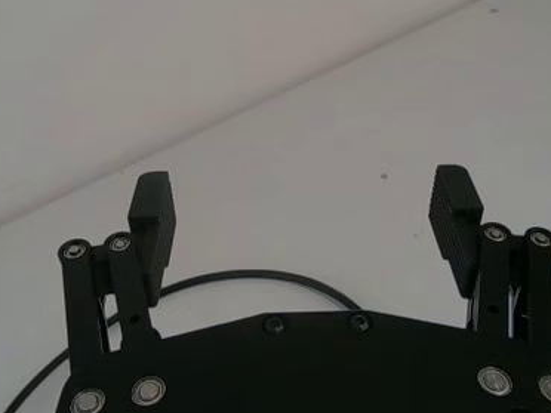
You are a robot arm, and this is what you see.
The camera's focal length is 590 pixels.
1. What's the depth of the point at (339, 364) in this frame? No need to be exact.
11 cm
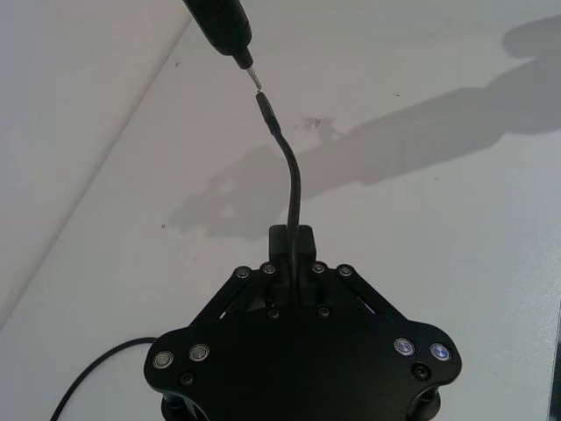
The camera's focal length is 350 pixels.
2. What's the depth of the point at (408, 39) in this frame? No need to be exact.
33 cm
